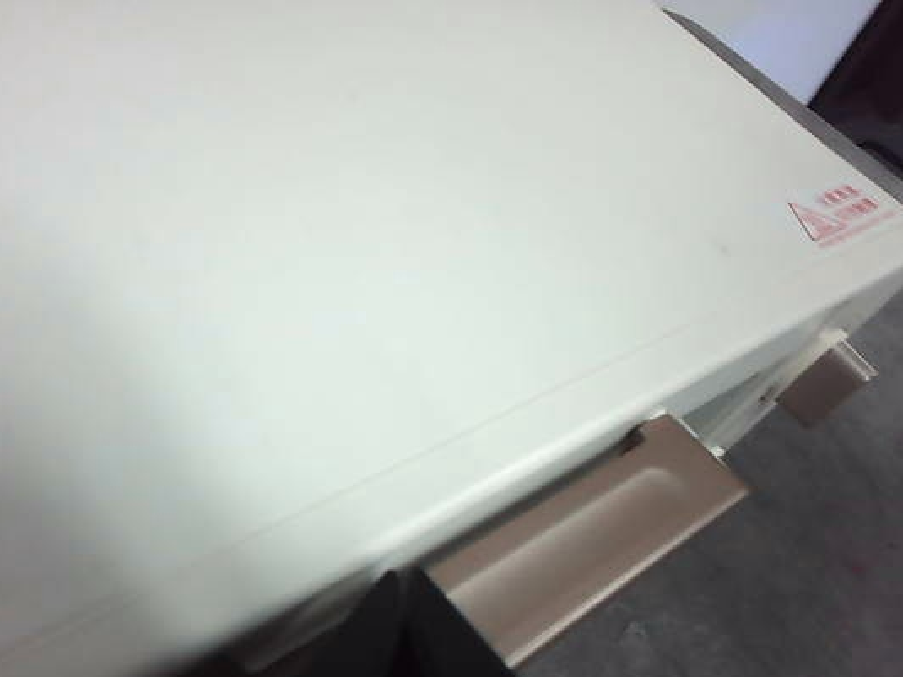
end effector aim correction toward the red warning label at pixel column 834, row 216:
Right 13.2 cm / up 4.2 cm.
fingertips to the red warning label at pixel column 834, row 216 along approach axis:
13.9 cm.
